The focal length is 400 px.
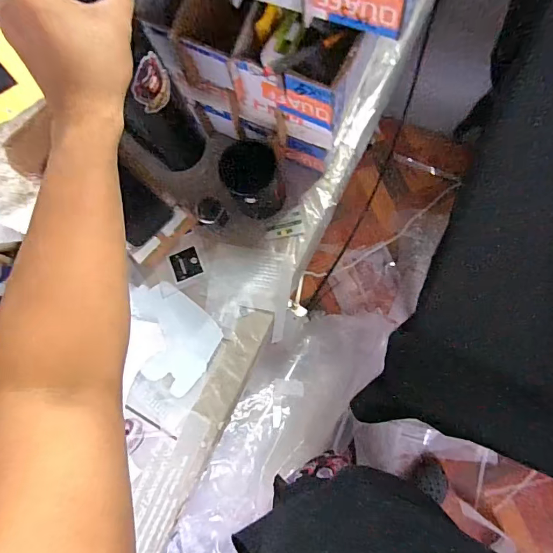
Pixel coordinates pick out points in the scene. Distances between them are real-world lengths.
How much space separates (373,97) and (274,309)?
0.379 meters

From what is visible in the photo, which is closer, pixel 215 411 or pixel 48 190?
pixel 48 190

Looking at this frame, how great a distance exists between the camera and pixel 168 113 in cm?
52.6

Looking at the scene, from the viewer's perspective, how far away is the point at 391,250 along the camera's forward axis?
4.650 feet

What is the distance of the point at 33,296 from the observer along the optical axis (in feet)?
0.972

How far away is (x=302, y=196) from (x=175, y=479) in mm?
472

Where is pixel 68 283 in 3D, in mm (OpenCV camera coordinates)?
(-152, 7, 307)

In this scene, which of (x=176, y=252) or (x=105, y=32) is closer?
(x=105, y=32)

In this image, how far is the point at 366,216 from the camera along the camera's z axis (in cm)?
145.2

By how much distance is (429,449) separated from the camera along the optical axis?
4.153ft

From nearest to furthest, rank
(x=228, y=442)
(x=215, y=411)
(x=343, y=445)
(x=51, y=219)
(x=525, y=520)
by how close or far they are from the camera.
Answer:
(x=51, y=219) < (x=215, y=411) < (x=228, y=442) < (x=343, y=445) < (x=525, y=520)

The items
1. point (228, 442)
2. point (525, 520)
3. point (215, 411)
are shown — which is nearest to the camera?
point (215, 411)

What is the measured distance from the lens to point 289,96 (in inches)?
18.34

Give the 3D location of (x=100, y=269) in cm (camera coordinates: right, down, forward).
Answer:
(-13.5, -0.4, 32.3)

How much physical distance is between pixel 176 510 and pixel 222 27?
0.645 meters

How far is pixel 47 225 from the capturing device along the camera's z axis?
12.23 inches

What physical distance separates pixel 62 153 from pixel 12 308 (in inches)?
4.62

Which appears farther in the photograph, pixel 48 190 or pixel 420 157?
pixel 420 157

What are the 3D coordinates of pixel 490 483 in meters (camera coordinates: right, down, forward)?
(0.685, 0.663, 1.205)

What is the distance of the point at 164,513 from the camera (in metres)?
0.584

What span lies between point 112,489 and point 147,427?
401 mm

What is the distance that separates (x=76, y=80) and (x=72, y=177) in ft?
0.219

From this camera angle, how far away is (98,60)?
0.315 meters
